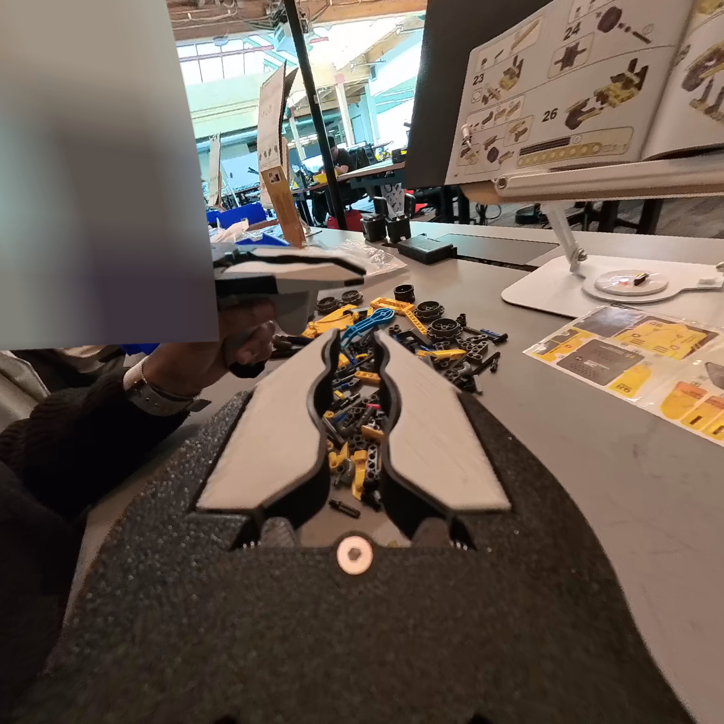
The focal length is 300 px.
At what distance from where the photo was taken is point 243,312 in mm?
237

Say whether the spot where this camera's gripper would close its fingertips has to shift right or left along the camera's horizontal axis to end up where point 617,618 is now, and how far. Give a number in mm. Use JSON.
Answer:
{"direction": "right", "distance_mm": 40}

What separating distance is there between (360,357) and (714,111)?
311 millimetres

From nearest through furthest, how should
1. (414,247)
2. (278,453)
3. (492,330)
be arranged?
(278,453)
(492,330)
(414,247)

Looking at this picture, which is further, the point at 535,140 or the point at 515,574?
the point at 535,140

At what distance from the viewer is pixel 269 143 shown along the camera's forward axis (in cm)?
120.9

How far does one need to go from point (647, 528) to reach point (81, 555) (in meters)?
0.379

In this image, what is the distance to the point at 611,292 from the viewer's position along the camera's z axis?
13.20 inches

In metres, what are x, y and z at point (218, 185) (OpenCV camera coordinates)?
(-0.978, -1.199, 2.065)

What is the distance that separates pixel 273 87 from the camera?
115.3cm

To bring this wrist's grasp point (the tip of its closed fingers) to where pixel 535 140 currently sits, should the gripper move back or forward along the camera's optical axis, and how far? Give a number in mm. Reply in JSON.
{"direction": "forward", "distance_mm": 124}

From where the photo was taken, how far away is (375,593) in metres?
0.048

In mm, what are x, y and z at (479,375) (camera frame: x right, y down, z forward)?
(113, 13, 292)

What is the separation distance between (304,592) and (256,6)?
7441 mm

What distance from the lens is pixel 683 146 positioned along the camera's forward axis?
19.8 centimetres

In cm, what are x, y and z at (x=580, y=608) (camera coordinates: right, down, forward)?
(3.5, 4.0, 4.9)

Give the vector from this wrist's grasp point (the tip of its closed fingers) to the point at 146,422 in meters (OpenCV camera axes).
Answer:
(-0.197, 0.070, 0.125)

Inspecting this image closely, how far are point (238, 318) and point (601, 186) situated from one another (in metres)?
0.307

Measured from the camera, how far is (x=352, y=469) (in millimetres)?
228

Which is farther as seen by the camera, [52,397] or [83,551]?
[52,397]

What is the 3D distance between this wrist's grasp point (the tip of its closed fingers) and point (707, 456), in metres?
0.226

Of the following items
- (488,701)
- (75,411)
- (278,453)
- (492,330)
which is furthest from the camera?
(492,330)

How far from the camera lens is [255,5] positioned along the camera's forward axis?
4703 mm

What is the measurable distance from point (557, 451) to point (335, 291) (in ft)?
1.450

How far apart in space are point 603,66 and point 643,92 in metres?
0.038

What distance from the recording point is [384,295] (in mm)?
497

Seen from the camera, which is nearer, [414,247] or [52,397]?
[52,397]
